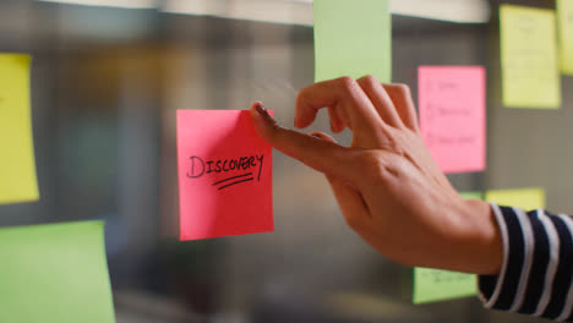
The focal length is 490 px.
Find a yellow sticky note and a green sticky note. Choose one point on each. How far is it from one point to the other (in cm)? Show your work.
Yellow sticky note: pixel (529, 58), depth ≈ 37.3 cm
Green sticky note: pixel (443, 279), depth ≈ 35.4 cm
Gap across the image ≈ 17.8 cm
Depth gap = 37.3 − 35.4 = 1.9 cm
Total distance = √(gap across the image² + depth gap²) = √(17.8² + 1.9²) = 17.9 cm
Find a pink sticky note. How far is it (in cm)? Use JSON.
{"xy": [223, 175], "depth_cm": 28.0}
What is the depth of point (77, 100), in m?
0.259
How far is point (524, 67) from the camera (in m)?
0.371
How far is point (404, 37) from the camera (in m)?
0.331
